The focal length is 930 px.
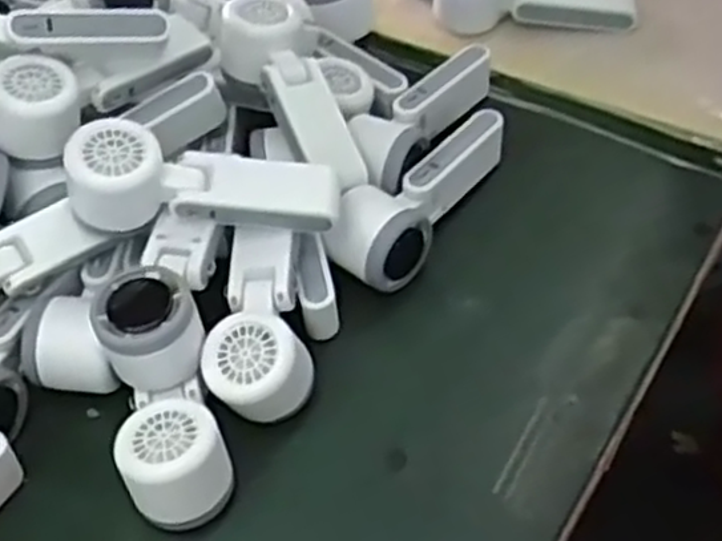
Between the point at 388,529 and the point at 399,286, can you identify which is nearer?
the point at 388,529

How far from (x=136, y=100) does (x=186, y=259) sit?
0.459ft

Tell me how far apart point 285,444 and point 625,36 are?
0.449m

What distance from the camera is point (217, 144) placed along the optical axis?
672 millimetres

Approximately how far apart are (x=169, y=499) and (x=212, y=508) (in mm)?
27

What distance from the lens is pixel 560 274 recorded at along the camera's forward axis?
2.087 feet

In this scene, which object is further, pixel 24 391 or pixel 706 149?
pixel 706 149

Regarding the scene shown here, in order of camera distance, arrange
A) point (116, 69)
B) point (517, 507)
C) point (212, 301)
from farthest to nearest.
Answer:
point (116, 69), point (212, 301), point (517, 507)

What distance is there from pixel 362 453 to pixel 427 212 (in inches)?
6.69

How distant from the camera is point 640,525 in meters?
1.286

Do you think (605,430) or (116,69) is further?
(116,69)

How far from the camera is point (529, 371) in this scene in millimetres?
588

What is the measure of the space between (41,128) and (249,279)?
16.6 centimetres

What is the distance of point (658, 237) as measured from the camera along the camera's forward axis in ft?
2.074

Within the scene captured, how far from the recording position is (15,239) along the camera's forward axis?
1.913 ft

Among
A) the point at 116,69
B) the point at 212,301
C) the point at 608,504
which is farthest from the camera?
the point at 608,504

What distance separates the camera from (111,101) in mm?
625

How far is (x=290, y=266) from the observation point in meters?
0.574

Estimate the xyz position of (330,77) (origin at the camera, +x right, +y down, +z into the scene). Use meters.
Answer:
(-0.023, -0.141, 0.684)

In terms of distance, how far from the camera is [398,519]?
1.738 ft

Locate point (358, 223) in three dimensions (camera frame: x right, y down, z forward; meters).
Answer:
(-0.002, -0.030, 0.604)

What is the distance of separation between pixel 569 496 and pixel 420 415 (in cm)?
9.8

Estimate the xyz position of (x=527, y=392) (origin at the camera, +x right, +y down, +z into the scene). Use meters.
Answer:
(0.102, 0.075, 0.575)
